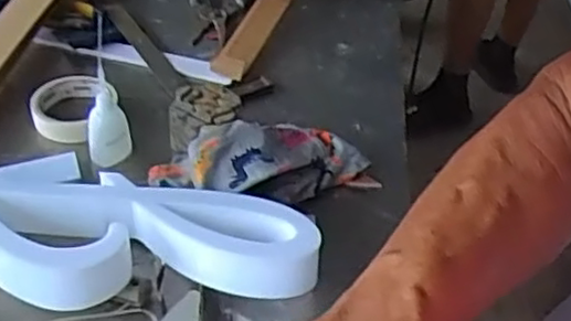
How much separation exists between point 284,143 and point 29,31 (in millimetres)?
408

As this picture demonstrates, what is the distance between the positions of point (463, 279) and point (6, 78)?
0.697 meters

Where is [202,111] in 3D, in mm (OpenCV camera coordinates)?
(-84, -49, 763)

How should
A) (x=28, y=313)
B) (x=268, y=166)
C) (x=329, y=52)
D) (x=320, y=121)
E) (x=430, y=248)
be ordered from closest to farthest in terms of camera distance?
(x=430, y=248), (x=28, y=313), (x=268, y=166), (x=320, y=121), (x=329, y=52)

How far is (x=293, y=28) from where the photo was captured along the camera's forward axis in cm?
97.4

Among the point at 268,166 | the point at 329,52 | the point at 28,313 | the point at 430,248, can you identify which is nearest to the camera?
the point at 430,248

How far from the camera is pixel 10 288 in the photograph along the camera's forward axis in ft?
1.980

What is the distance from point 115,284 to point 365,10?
62.1 centimetres

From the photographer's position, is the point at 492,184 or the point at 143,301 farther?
the point at 143,301

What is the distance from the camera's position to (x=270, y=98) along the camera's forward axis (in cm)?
86.2

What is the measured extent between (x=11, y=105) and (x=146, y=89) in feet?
0.524

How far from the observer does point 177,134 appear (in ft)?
2.512

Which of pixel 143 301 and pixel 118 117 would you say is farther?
pixel 118 117

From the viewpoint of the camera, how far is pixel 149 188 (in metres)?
0.681

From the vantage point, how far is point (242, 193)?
69.0cm

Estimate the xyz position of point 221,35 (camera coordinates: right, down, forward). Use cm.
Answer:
(-8.1, -15.8, 95.2)

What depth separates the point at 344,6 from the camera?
3.494ft

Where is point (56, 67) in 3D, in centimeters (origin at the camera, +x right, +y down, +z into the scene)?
(-27.8, -11.3, 92.3)

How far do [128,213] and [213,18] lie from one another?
1.310 feet

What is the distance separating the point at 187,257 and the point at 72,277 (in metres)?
0.097

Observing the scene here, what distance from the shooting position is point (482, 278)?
34.8 centimetres

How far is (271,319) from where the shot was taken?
0.638 m

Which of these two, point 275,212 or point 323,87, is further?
point 323,87
